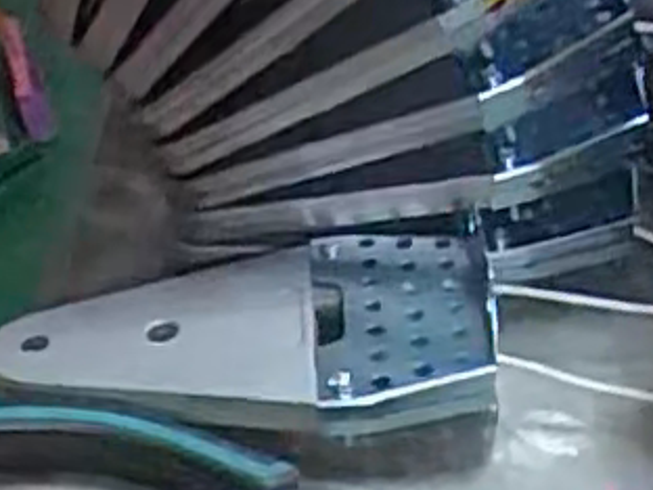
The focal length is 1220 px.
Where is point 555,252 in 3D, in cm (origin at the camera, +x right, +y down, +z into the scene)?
(6.7, 0.2, 37.2)

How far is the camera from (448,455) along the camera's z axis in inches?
12.88

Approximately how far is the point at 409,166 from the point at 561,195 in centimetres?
4.6

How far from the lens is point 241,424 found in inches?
12.36

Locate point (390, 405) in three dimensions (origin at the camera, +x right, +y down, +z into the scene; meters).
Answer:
(0.016, 0.040, 0.311)

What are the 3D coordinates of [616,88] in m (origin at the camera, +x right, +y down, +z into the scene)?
(0.078, -0.042, 0.347)

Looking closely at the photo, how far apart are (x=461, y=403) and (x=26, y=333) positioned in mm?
121

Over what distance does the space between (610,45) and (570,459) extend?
11.1 centimetres

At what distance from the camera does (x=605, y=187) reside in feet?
1.193

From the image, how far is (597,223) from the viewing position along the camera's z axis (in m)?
0.370

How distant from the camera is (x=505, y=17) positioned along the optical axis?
32.6 centimetres

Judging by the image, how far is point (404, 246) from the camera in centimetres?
36.2

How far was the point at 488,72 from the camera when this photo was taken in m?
0.334

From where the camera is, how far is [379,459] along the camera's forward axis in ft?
1.059

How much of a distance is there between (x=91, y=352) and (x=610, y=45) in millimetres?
163

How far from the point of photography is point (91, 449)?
0.303 metres

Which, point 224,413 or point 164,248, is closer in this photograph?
point 224,413

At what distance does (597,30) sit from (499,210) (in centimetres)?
5.6

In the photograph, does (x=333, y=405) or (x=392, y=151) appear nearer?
(x=333, y=405)

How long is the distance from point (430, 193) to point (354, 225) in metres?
0.024
